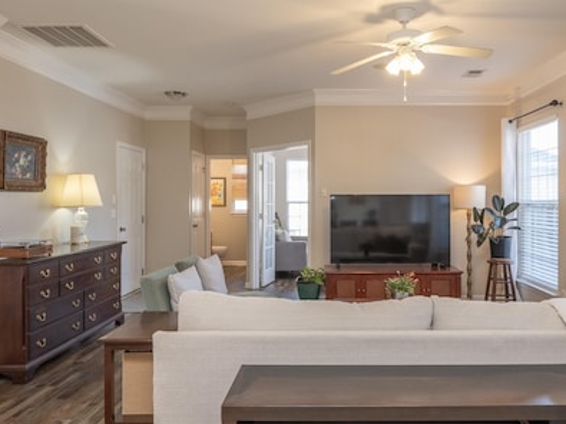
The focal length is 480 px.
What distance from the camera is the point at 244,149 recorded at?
7857 mm

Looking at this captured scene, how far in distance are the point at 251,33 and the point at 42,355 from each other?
2.97 metres

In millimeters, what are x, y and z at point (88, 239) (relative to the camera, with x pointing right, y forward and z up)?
(-2012, 5277, -285)

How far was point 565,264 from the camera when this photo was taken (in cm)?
436

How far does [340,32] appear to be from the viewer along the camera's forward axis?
12.4 feet

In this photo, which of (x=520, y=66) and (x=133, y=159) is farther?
(x=133, y=159)

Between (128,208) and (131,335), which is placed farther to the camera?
(128,208)

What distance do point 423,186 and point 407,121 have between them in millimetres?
852

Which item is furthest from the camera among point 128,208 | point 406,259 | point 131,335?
point 128,208

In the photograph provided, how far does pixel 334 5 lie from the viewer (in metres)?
3.26

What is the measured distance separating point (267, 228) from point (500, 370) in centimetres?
572

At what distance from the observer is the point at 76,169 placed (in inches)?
212

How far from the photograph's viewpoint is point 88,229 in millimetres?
5648

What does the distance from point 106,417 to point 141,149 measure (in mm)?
4913

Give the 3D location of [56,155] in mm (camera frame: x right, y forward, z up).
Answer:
(-2234, 5042, 573)

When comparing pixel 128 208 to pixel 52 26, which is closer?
pixel 52 26

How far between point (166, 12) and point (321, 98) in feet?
8.80

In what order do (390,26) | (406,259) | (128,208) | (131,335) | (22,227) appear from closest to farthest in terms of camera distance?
(131,335) < (390,26) < (22,227) < (406,259) < (128,208)

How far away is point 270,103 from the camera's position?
6.49 metres

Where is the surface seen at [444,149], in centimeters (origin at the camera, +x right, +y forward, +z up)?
(204, 580, 78)

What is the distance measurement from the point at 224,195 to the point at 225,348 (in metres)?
8.23

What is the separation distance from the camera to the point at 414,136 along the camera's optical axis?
19.1 ft

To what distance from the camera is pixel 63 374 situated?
3.88 meters
